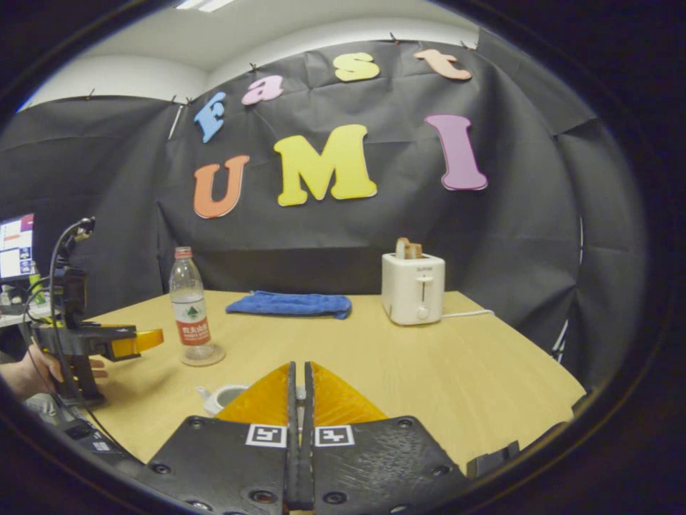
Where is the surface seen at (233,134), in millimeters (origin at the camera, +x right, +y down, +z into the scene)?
(-488, -675, 837)

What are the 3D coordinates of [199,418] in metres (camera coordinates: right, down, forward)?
(-0.053, 0.073, 0.054)

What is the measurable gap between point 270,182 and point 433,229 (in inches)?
23.88

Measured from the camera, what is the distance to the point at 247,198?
81.0 centimetres

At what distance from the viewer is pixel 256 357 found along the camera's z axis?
34.7cm

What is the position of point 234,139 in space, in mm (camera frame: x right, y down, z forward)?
(-479, -642, 837)

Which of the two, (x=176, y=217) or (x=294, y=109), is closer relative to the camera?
(x=294, y=109)

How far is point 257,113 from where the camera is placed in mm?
801

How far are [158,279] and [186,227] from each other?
39.0 cm

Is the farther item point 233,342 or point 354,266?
point 354,266

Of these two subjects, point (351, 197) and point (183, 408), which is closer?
point (183, 408)

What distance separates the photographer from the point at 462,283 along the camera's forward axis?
26.28 inches

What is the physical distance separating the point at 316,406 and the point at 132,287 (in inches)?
48.90

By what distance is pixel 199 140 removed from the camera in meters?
0.890

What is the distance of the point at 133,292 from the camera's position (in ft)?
2.516

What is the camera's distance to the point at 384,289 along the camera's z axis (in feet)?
2.021

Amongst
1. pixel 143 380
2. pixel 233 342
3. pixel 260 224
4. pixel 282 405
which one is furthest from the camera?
pixel 260 224

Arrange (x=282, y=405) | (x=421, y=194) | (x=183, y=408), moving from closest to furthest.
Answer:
(x=282, y=405) < (x=183, y=408) < (x=421, y=194)

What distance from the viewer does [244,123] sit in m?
0.822

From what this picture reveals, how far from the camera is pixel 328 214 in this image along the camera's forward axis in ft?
2.421

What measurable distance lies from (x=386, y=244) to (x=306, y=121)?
62.8 cm

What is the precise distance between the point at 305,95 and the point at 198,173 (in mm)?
667

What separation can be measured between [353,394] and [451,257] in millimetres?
657
